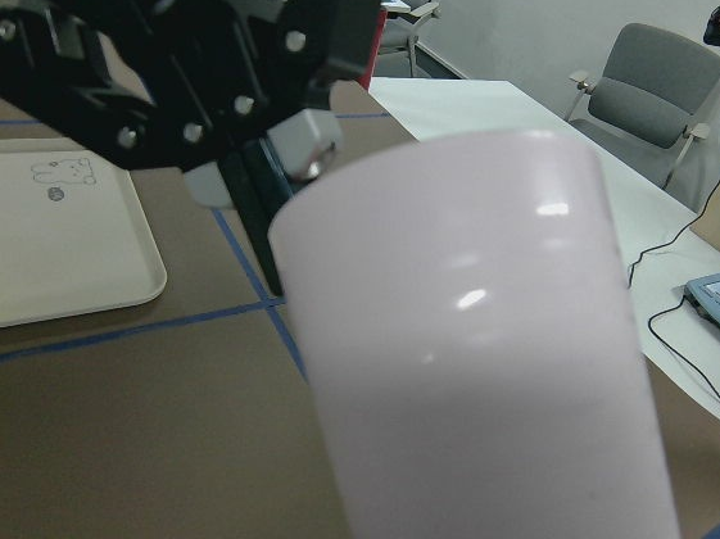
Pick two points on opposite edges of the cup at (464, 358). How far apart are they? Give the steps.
Actual span ≈ 6.7 cm
Endpoints: (313, 392), (634, 321)
Apparent span = sqrt((634 - 313)^2 + (392 - 321)^2) = 329 px
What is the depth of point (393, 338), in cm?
10.7
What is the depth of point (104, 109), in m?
0.168
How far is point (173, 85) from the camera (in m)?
0.159
